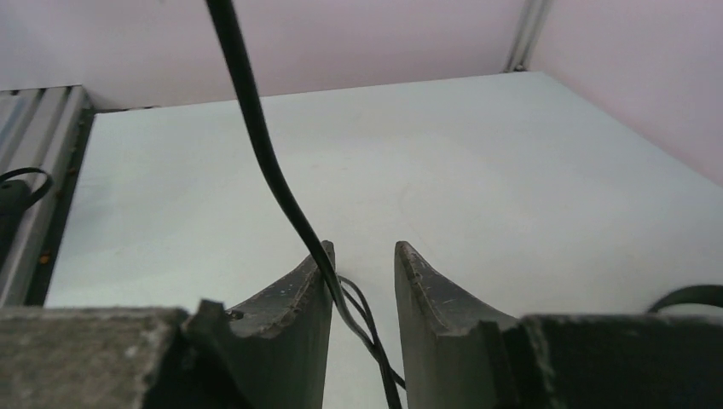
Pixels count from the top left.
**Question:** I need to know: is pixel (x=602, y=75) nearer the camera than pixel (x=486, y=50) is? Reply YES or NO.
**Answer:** YES

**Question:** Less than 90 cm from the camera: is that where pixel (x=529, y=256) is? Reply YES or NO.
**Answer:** YES

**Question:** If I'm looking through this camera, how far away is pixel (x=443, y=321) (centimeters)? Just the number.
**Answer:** 7.0

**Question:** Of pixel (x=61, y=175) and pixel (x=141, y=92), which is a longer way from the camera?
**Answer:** pixel (x=141, y=92)

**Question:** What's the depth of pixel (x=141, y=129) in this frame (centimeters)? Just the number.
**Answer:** 43.7

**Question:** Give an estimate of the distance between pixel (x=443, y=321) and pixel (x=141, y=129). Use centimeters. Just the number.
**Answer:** 47.8

